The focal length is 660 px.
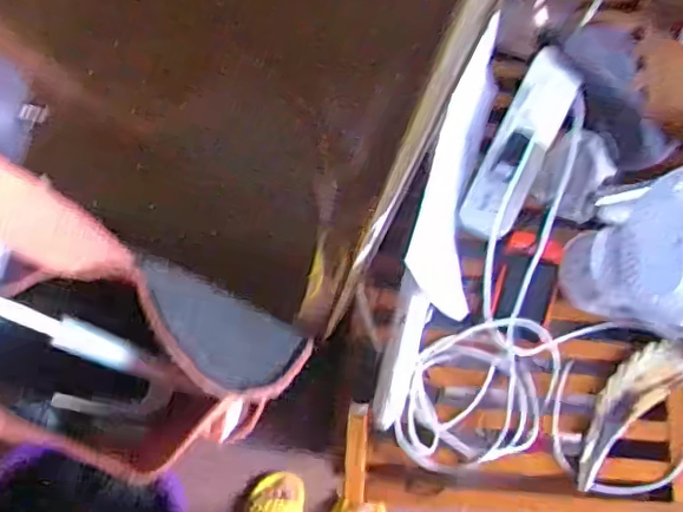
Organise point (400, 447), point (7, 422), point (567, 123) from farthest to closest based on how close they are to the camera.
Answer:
point (567, 123), point (400, 447), point (7, 422)

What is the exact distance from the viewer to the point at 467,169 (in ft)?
2.594

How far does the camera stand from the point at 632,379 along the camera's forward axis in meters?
0.748

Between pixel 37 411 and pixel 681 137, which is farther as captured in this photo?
pixel 681 137

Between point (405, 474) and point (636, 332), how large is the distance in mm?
288

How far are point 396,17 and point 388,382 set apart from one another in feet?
1.687

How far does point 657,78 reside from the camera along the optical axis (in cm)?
85.8

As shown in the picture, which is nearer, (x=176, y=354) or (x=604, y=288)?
(x=176, y=354)

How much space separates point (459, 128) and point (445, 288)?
190mm

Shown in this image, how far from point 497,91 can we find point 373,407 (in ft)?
1.358

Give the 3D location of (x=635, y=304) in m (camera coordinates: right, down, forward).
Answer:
(0.308, 0.052, 0.711)

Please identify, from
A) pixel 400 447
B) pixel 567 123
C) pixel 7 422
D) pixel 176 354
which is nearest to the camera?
pixel 176 354

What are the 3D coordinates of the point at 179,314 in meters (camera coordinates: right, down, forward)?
(-0.074, 0.027, 0.297)

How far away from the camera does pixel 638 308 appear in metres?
0.704

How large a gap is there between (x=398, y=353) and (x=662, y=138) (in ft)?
1.425

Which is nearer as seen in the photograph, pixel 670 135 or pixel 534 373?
pixel 534 373

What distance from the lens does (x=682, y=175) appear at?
67.5cm

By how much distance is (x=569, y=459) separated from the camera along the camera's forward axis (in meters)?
0.718

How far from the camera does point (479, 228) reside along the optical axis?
76.5 cm

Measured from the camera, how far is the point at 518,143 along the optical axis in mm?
739

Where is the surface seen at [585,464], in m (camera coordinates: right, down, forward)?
(0.261, 0.224, 0.719)

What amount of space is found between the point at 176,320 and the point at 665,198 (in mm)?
566

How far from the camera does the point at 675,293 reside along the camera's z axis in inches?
24.94
